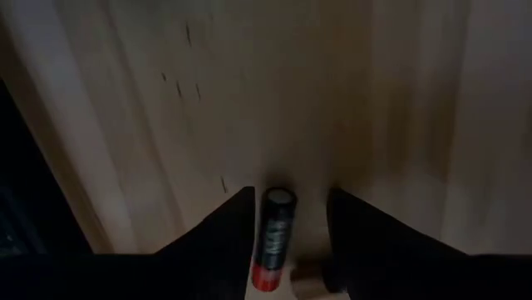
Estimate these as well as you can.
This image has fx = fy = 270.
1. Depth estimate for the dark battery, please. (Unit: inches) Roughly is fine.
4
